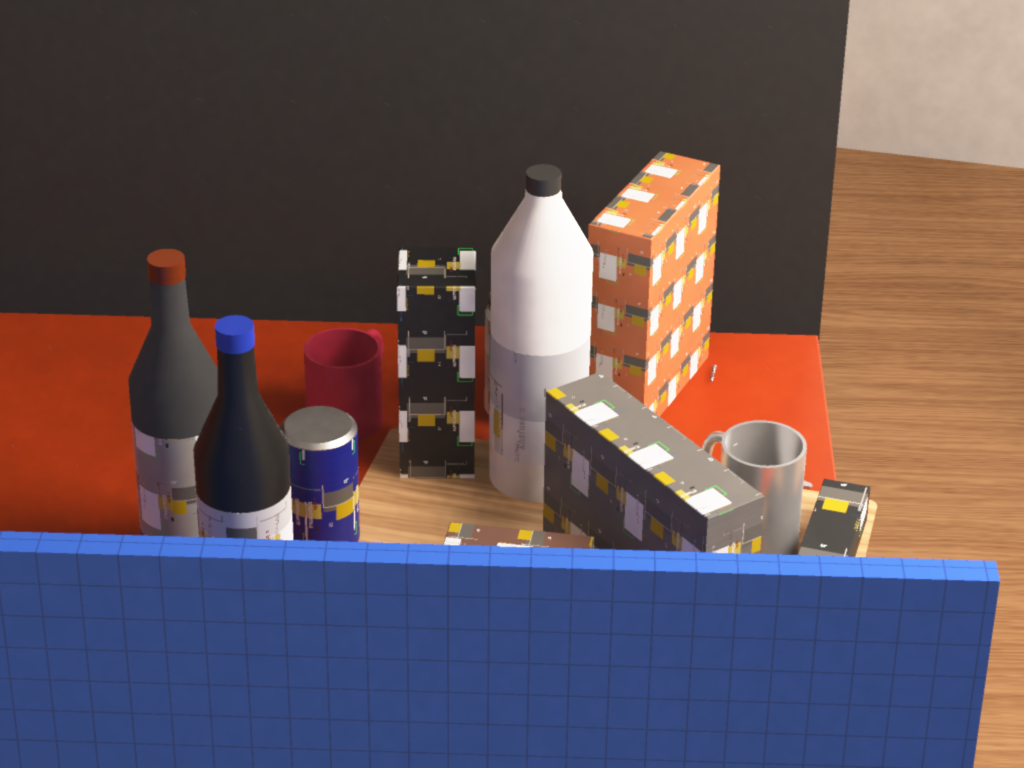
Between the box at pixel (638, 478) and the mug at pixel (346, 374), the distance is 0.37 meters.
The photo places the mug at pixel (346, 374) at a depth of 2.33 meters.
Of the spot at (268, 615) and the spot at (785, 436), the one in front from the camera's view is the spot at (268, 615).
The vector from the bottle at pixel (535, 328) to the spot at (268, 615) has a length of 0.70 meters.
